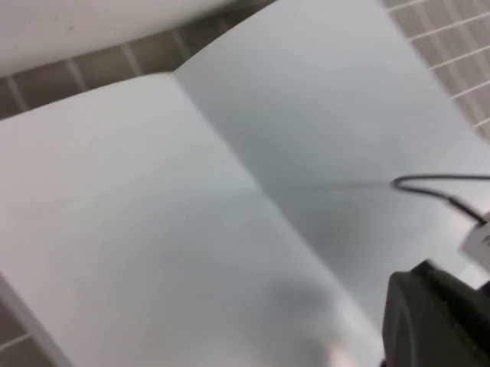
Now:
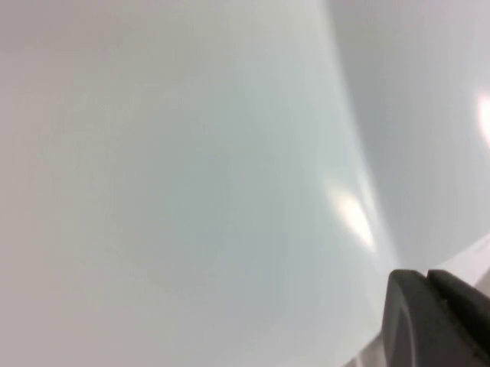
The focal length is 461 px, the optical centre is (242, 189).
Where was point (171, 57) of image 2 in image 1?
[205, 212]
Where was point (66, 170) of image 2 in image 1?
[153, 284]
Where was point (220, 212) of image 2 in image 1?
[245, 299]
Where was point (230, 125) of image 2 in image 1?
[245, 245]
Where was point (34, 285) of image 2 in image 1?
[141, 353]
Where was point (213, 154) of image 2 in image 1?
[237, 263]
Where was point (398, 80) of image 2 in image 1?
[354, 199]
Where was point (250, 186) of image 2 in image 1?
[263, 280]
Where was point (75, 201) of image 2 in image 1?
[159, 301]
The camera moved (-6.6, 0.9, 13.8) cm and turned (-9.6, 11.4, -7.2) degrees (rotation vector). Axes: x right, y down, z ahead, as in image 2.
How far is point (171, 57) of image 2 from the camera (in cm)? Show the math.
Match in image 1: (205, 212)
Lens distortion: small
Without the rotation = (205, 212) rotated by (9.6, -11.4, 7.2) degrees = (112, 123)
Parallax in y = 123 - 57 = 66 px
Pixels from centre = 123 - 189 = -66 px
Depth = (focal length * move down - pixels from centre * move ahead) / parallax = (461 * 0.9 - (-66) * 13.8) / 66 = (414.9 - (-910.8)) / 66 = 1325.7 / 66 = 20.1 cm
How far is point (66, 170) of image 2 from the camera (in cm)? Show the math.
Match in image 1: (153, 284)
Lens distortion: small
Without the rotation = (153, 284) rotated by (9.6, -11.4, 7.2) degrees = (48, 191)
Parallax in y = 191 - 170 = 21 px
Pixels from centre = 191 - 189 = 2 px
Depth = (focal length * move down - pixels from centre * move ahead) / parallax = (461 * 0.9 - 2 * 13.8) / 21 = (414.9 - 27.6) / 21 = 387.3 / 21 = 18.4 cm
